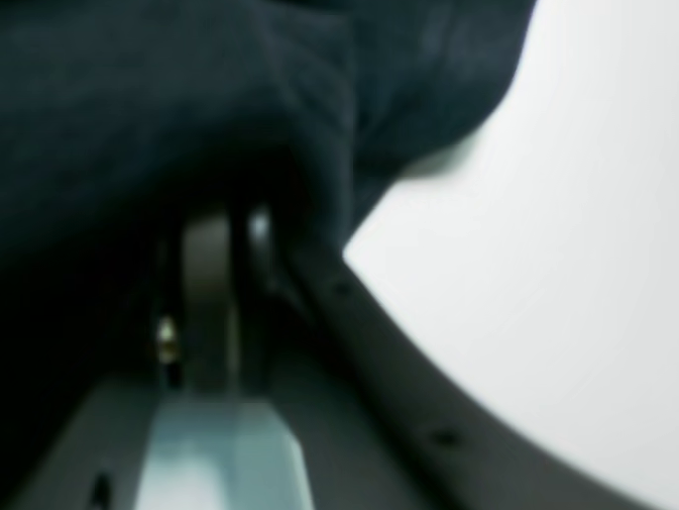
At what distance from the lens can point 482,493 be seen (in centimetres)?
5.3

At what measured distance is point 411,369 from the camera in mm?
70

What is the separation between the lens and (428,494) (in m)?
0.054

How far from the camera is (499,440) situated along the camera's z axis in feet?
0.201

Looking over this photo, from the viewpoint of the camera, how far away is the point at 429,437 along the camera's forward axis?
0.060 meters

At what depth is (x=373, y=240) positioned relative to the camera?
0.461 ft

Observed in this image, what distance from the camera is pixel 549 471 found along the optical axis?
0.190 ft

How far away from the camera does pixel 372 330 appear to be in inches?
2.96
